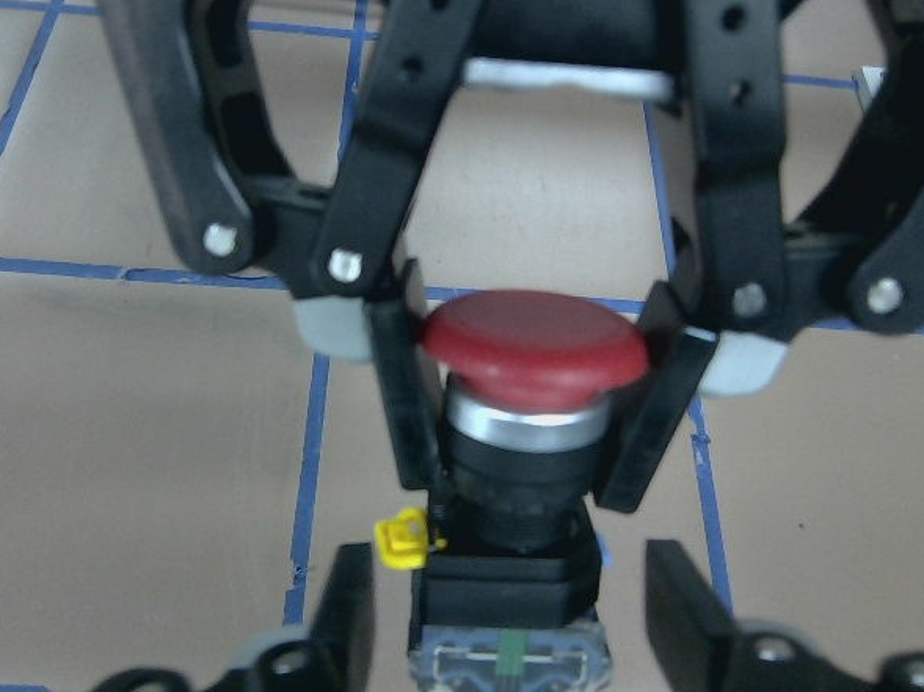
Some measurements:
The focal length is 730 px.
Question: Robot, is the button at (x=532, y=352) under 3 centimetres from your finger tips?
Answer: no

